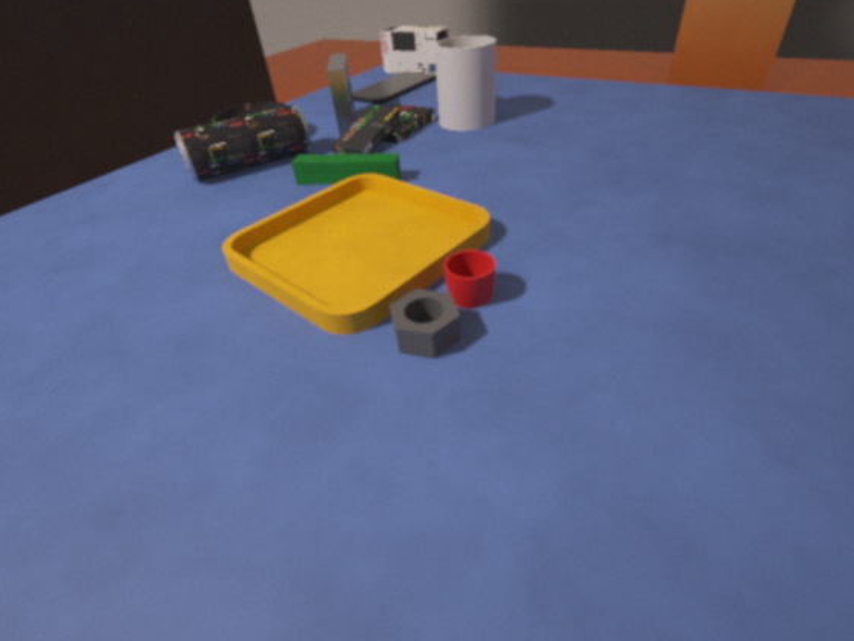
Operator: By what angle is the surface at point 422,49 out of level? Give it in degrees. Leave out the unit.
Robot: 90
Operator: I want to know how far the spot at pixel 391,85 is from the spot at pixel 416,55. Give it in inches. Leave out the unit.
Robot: 3.8
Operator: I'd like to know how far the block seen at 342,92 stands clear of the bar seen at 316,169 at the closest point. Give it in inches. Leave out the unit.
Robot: 4.8
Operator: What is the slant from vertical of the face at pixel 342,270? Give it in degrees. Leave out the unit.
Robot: 90
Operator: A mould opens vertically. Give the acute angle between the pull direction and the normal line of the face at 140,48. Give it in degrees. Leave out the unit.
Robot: 90
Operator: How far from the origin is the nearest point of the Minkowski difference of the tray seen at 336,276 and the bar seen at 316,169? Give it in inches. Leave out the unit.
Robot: 0.5
